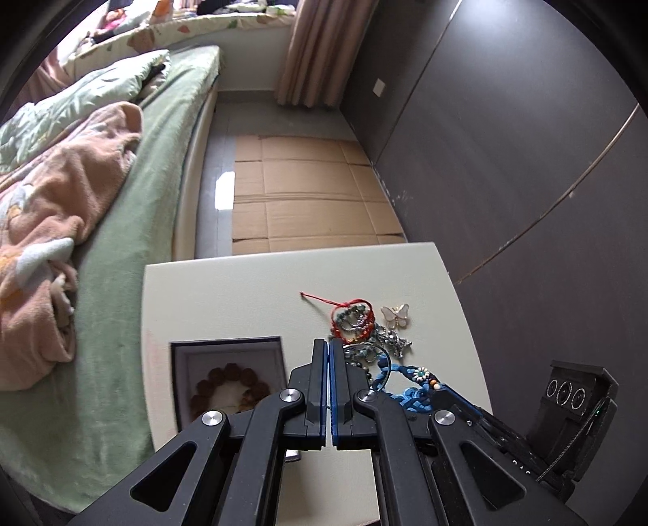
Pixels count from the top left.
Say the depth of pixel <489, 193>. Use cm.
Close to 57.3 cm.

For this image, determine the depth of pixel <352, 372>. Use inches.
It's about 4.0 in away.

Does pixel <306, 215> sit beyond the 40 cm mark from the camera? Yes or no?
Yes

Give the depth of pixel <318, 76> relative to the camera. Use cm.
Approximately 106.3 cm.

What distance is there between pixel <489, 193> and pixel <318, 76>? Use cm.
I'd say 115.2 cm.

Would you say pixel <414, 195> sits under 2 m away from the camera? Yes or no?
Yes

